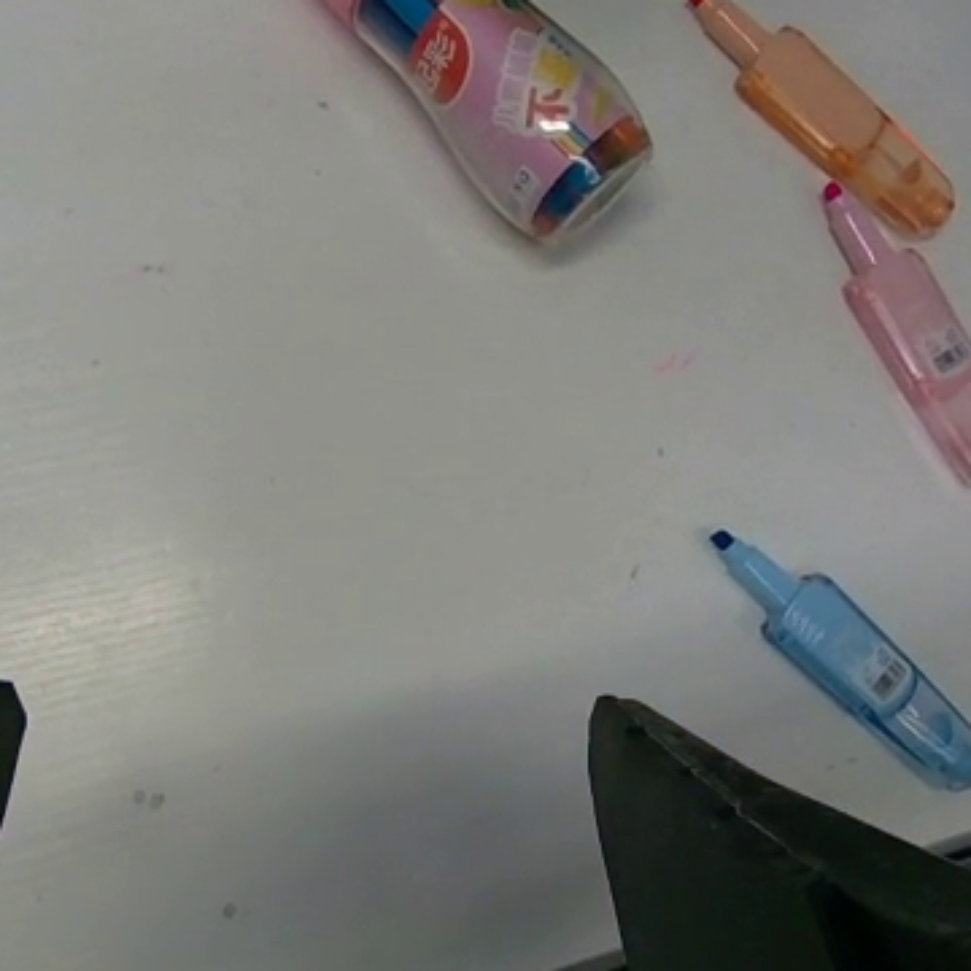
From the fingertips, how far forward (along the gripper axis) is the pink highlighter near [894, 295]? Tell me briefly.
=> Approximately 8.4 inches.
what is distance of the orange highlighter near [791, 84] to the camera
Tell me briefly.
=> Looks like 13.5 inches.
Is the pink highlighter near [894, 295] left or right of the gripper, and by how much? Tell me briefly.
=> Estimate: 7.3 inches to the right.
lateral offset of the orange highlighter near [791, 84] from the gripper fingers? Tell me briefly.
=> Maybe 6.0 inches to the right.
